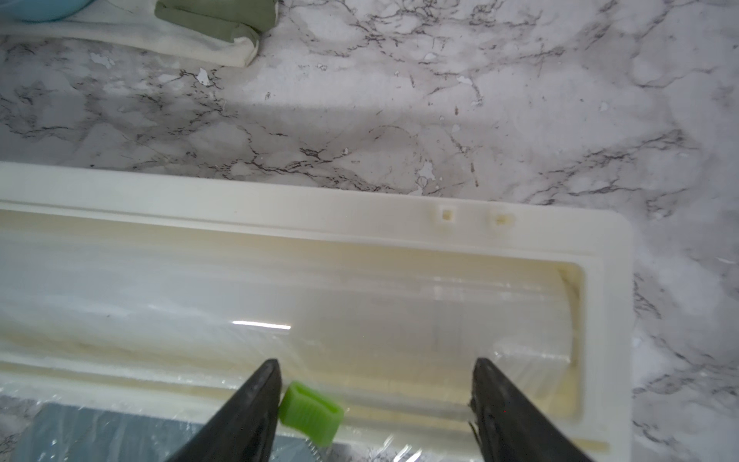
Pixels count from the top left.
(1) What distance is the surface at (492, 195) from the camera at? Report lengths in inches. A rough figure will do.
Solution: 7
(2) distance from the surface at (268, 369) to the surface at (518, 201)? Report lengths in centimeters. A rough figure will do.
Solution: 17
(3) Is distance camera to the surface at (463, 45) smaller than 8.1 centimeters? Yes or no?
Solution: no
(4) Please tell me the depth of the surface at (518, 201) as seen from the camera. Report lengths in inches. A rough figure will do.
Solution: 7
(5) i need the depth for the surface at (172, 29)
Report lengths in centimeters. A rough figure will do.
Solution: 19
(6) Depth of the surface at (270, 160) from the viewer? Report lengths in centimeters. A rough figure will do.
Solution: 19
